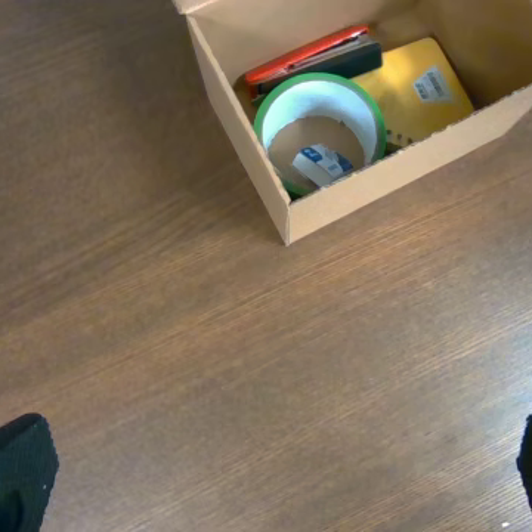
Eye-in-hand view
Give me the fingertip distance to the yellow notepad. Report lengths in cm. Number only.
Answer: 32.7
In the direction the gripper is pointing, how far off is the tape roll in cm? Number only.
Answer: 29.3
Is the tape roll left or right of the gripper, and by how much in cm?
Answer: right 1.5
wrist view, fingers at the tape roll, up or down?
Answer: up
